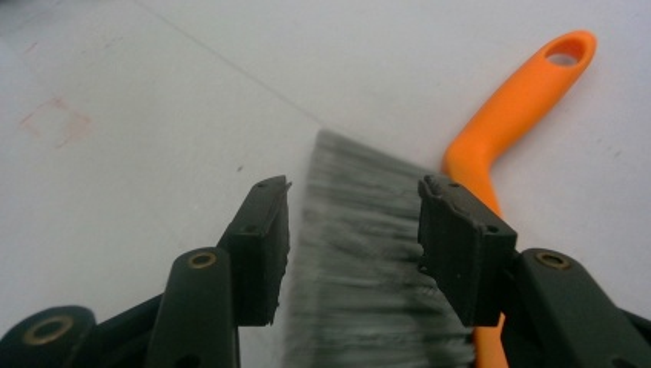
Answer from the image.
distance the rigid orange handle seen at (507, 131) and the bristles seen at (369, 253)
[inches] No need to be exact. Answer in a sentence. It's about 3 in.
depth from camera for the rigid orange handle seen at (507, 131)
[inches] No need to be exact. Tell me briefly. 6 in.
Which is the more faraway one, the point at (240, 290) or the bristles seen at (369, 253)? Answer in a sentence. That would be the bristles seen at (369, 253).
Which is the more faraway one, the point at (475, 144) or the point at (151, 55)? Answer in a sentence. The point at (151, 55) lies farther out.
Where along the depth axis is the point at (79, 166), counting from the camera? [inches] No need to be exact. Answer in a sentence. It's 7 in away.
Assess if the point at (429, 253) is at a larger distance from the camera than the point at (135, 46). No
